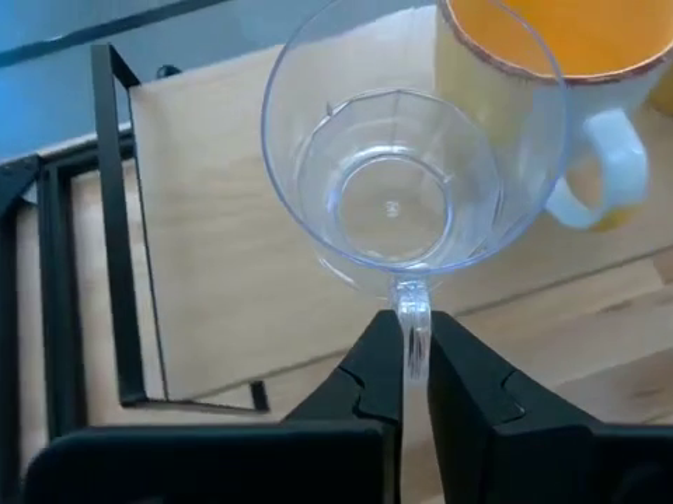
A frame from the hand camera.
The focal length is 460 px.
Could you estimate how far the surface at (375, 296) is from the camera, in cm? Approx. 22.7 centimeters.
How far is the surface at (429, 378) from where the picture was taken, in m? Approx. 0.087 meters.
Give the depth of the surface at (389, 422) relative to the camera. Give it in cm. Approx. 5.8 centimeters.
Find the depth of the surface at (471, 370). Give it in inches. Approx. 2.8 inches.
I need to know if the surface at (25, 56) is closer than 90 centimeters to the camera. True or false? False.
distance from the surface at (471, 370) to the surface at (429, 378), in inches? Approx. 0.6 inches.
